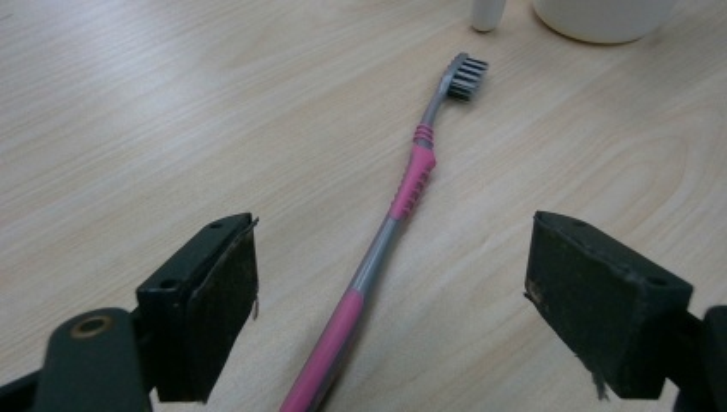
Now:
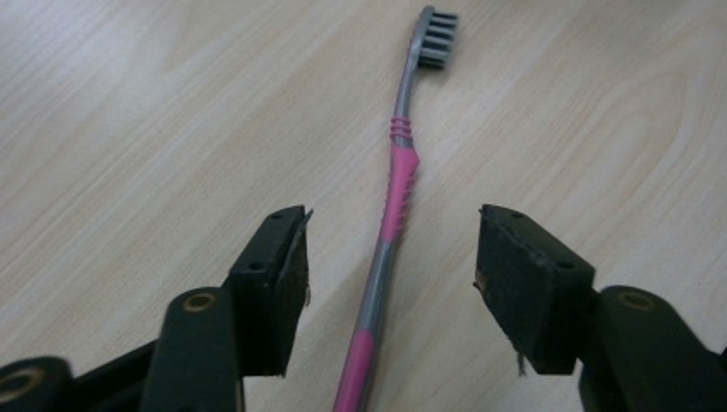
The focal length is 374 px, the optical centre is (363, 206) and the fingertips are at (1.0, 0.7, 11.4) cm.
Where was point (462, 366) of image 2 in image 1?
[449, 354]
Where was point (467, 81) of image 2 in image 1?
[489, 114]
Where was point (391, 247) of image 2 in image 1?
[397, 224]
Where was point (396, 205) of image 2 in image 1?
[409, 189]
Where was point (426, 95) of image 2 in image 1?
[450, 118]
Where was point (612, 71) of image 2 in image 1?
[621, 127]
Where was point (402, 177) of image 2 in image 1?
[418, 169]
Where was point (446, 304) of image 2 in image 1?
[446, 289]
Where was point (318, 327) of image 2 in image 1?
[307, 291]
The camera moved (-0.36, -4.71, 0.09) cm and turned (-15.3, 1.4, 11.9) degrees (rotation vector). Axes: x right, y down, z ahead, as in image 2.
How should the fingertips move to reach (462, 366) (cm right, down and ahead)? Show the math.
In image 1: (449, 354)
Lens distortion: small
With the camera's turn undone = (449, 354) rotated by (15.3, -1.4, -11.9) degrees = (452, 229)
Shift in y = 229 - 366 = -137 px
Pixels from centre = 229 - 206 = 23 px
Depth = (focal length * move down - pixels from centre * move ahead) / shift = (374 * (-4.71) - 23 * 0.09) / (-137) = (-1761.54 - 2.07) / (-137) = -1763.61 / (-137) = 12.9 cm
Right of the camera = (x - centre x) * depth / focal length = (462 - 363) * 12.9 / 374 = 3.4 cm
Down from the camera = (y - centre y) * depth / focal length = (366 - 206) * 12.9 / 374 = 5.5 cm
From the fingertips = (right, down, depth) - fingertips = (3.4, 5.5, 12.9) - (1.0, 0.7, 11.4) = (2.4, 4.8, 1.5) cm
Is that point where the fingertips would close? no
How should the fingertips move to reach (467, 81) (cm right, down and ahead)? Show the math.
In image 1: (489, 114)
Lens distortion: small
With the camera's turn undone = (489, 114) rotated by (15.3, -1.4, -11.9) degrees = (458, -28)
Shift in y = -28 - 81 = -109 px
Pixels from centre = -28 - 206 = -234 px
Depth = (focal length * move down - pixels from centre * move ahead) / shift = (374 * (-4.71) - (-234) * 0.09) / (-109) = (-1761.54 - (-21.06)) / (-109) = -1740.48 / (-109) = 16.0 cm
Right of the camera = (x - centre x) * depth / focal length = (467 - 363) * 16.0 / 374 = 4.4 cm
Down from the camera = (y - centre y) * depth / focal length = (81 - 206) * 16.0 / 374 = -5.3 cm
From the fingertips = (right, down, depth) - fingertips = (4.4, -5.3, 16.0) - (1.0, 0.7, 11.4) = (3.4, -6.0, 4.6) cm
Is that point where the fingertips would close? no
